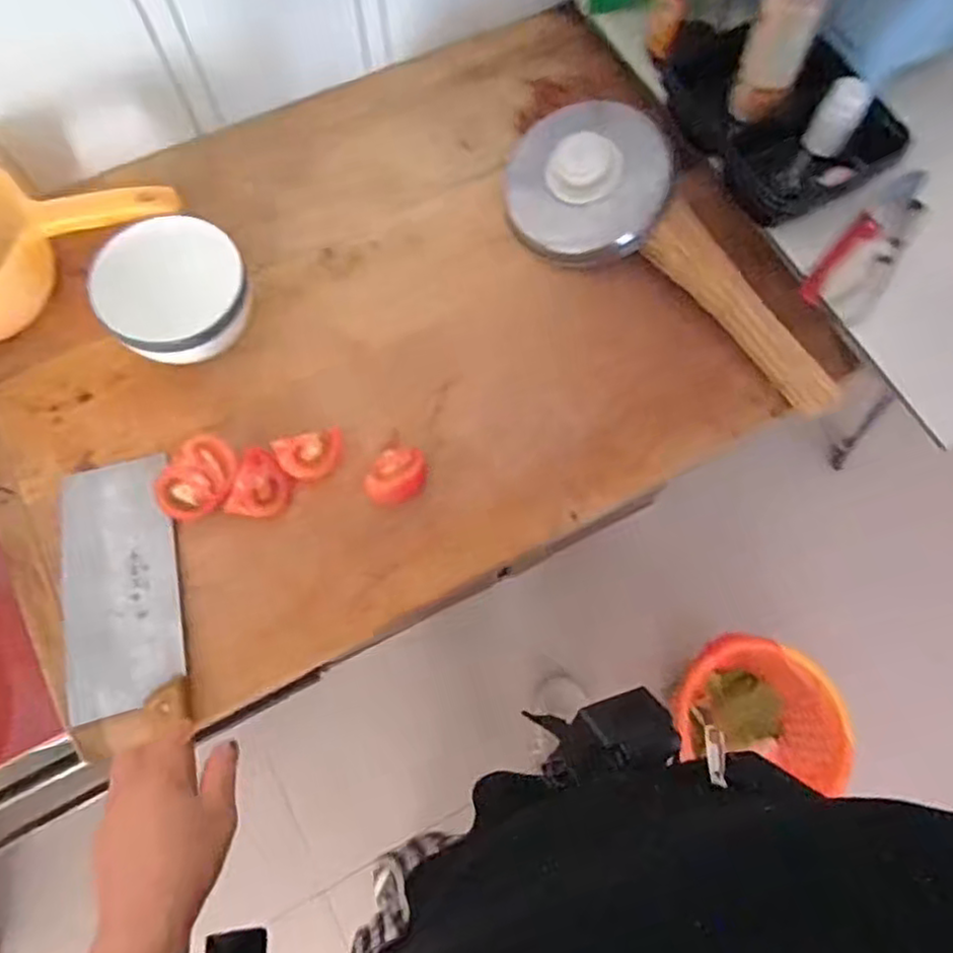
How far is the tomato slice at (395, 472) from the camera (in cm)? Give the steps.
Edge pixels: (364, 478), (426, 478)
Actual span ~ 5.5 cm
Span in the image = 426 - 364 = 62 px
Focal length ~ 670 px
Depth = focal length * actual span / span in the image = 670 * 5.5 / 62 = 59.4 cm
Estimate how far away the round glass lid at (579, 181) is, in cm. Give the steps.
Edge pixels: (502, 179), (675, 179)
Actual span ~ 16.8 cm
Span in the image = 675 - 502 = 173 px
Depth = focal length * actual span / span in the image = 670 * 16.8 / 173 = 65.1 cm
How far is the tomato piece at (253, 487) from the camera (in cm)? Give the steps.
Edge pixels: (257, 447), (257, 519)
Actual span ~ 6.3 cm
Span in the image = 519 - 447 = 72 px
Depth = focal length * actual span / span in the image = 670 * 6.3 / 72 = 58.6 cm
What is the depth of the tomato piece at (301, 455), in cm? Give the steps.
Edge pixels: (269, 449), (342, 449)
Actual span ~ 6.5 cm
Span in the image = 342 - 269 = 73 px
Depth = focal length * actual span / span in the image = 670 * 6.5 / 73 = 59.7 cm
